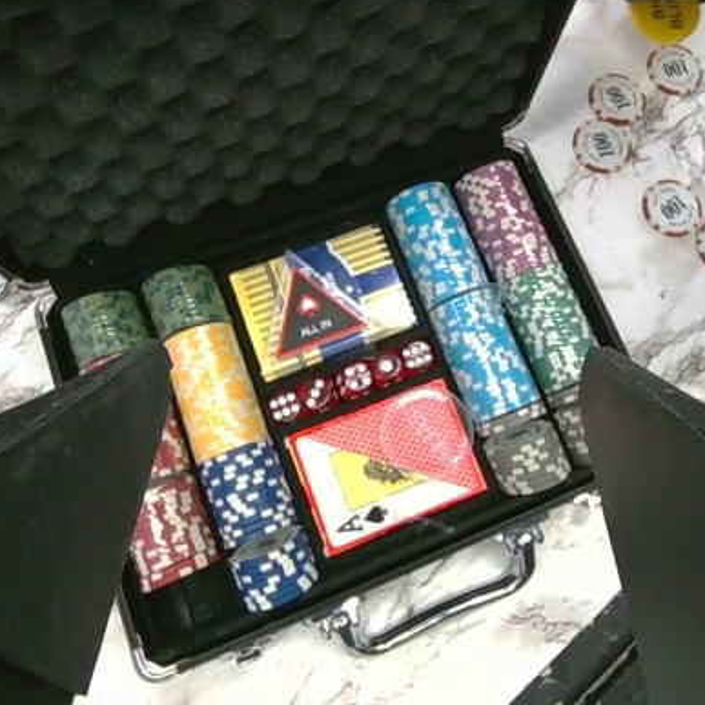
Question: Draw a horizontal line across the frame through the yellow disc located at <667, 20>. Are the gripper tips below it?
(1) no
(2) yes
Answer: 2

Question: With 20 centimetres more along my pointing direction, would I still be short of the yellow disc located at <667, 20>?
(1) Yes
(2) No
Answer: 1

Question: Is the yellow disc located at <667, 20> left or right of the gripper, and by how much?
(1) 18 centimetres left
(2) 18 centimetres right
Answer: 2

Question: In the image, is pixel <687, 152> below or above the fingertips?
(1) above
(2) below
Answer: 1

